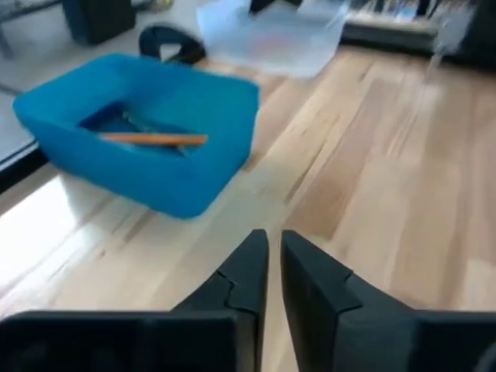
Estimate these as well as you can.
If the gripper were to line up with the teal bin at x=153, y=123, would it shift left or right?

left

